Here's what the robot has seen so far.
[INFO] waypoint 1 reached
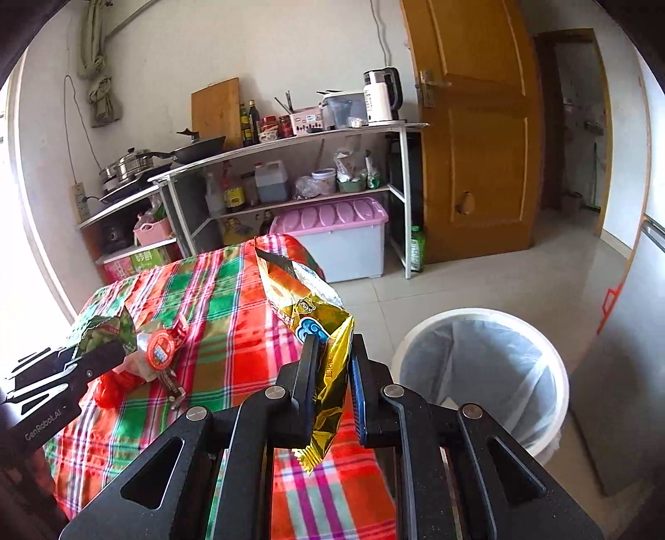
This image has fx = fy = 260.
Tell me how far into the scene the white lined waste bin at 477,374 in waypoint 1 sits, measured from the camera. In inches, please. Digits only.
13.8

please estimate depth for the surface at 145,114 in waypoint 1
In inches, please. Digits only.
39.9

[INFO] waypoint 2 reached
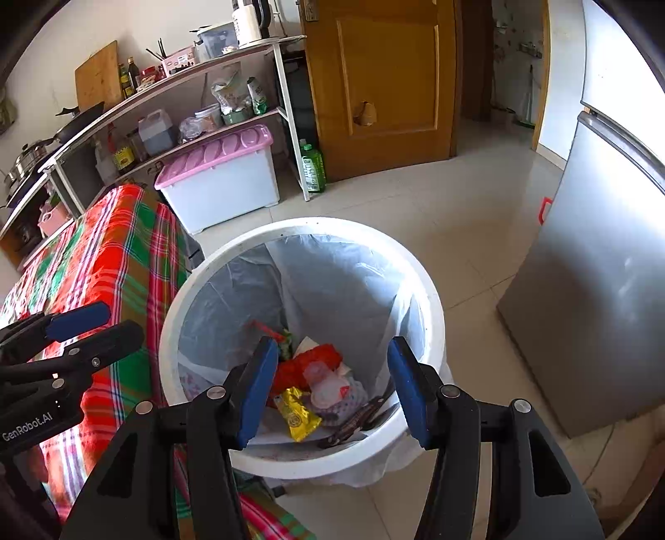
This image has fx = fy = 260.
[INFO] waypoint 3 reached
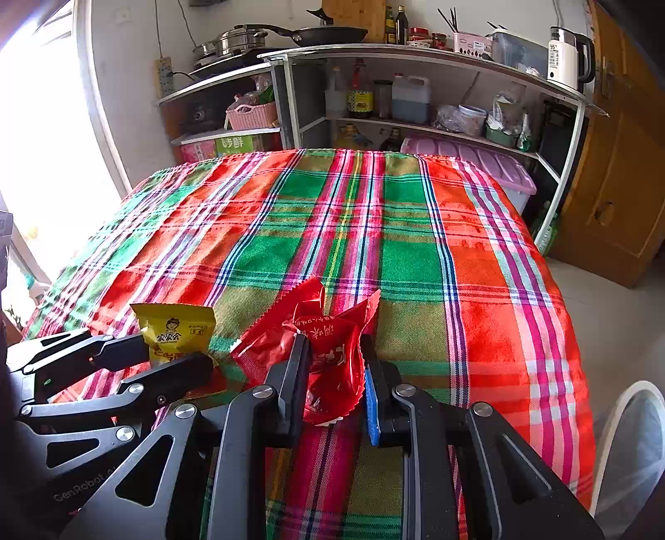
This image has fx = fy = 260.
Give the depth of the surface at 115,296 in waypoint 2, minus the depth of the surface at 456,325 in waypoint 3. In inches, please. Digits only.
2.3

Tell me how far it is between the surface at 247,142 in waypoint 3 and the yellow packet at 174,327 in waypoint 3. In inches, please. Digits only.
42.1

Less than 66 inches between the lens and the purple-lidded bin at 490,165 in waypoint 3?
yes

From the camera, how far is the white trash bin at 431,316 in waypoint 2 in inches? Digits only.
6.9

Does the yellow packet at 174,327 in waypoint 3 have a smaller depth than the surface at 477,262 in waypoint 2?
yes

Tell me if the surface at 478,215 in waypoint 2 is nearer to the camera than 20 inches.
no

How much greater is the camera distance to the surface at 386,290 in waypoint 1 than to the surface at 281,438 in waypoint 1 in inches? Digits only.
43.4

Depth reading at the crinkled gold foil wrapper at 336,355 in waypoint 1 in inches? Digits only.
4.0

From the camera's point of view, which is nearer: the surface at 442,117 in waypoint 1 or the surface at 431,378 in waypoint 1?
surface at 431,378 in waypoint 1

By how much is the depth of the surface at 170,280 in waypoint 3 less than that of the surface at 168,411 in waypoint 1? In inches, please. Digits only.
1.1

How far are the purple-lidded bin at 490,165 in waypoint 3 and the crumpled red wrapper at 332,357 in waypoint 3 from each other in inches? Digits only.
39.1

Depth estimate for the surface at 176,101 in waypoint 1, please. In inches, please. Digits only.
40.1

